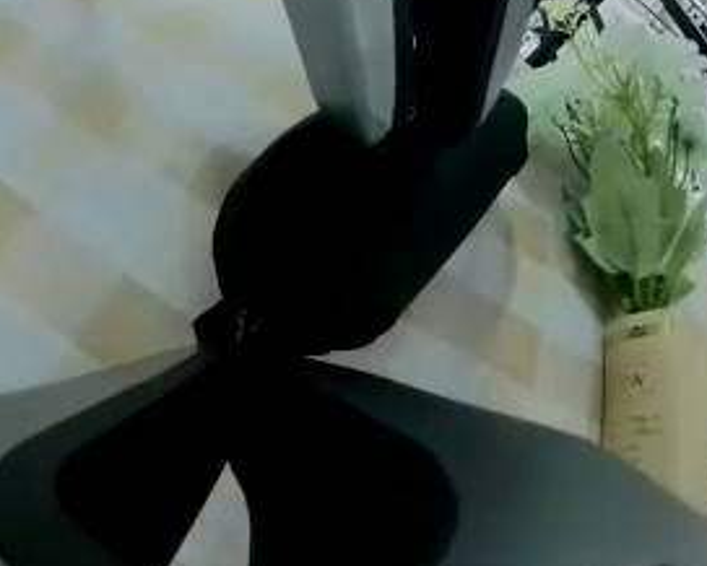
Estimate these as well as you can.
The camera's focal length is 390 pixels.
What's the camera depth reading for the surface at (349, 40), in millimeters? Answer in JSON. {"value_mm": 81}
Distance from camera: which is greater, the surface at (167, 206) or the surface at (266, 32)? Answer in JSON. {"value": "surface at (266, 32)"}
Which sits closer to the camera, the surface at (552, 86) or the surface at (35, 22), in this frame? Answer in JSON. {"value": "surface at (35, 22)"}
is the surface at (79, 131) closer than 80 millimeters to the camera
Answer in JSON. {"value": false}
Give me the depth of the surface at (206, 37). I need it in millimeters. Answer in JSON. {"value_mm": 164}
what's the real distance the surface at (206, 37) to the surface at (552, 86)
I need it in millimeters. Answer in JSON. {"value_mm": 206}
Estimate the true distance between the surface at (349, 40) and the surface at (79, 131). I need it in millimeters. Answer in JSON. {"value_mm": 119}
